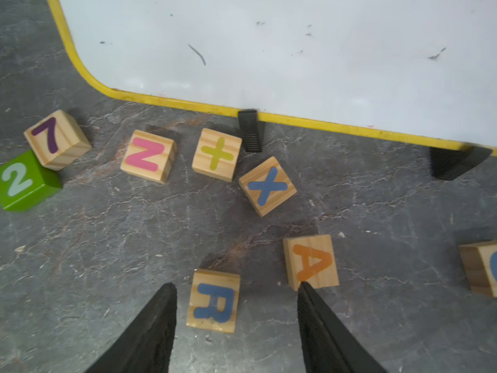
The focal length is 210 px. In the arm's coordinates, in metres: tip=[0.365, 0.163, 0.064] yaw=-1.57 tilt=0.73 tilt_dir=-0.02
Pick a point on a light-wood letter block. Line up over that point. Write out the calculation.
Light-wood letter block: pixel (309, 250)
Where the gripper would land: (237, 283)
Error right in the image ≈ 0.047 m
Error up in the image ≈ 0.019 m
Image right, in the arm's axes = (cos(yaw), sin(yaw)) = (cos(-1.57), sin(-1.57)) = (0.001, -1.000)
Image up, in the arm's axes = (-sin(yaw), cos(yaw)) = (1.000, 0.001)
Move = error right × image right + error up × image up = 0.047 × (0.001, -1.000) + 0.019 × (1.000, 0.001) = (0.019, -0.047) m
Goal = tip + move = (0.365, 0.163) + (0.019, -0.047) = (0.384, 0.116) m
Distance to move = √(0.019² + (-0.047)²) = 0.051 m
Lined up before the move (within 0.02 m)? 0.051 ≥ 0.02, so no
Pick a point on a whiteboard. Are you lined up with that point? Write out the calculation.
Whiteboard: pixel (336, 61)
Where the gripper would land: (237, 283)
Error right in the image ≈ 0.055 m
Error up in the image ≈ 0.118 m
Image right, in the arm's axes = (cos(yaw), sin(yaw)) = (cos(-1.57), sin(-1.57)) = (0.001, -1.000)
Image up, in the arm's axes = (-sin(yaw), cos(yaw)) = (1.000, 0.001)
Move = error right × image right + error up × image up = 0.055 × (0.001, -1.000) + 0.118 × (1.000, 0.001) = (0.118, -0.055) m
Goal = tip + move = (0.365, 0.163) + (0.118, -0.055) = (0.483, 0.108) m
Distance to move = √(0.118² + (-0.055)²) = 0.130 m
Lined up (within 0.02 m)? 0.130 ≥ 0.02, so no
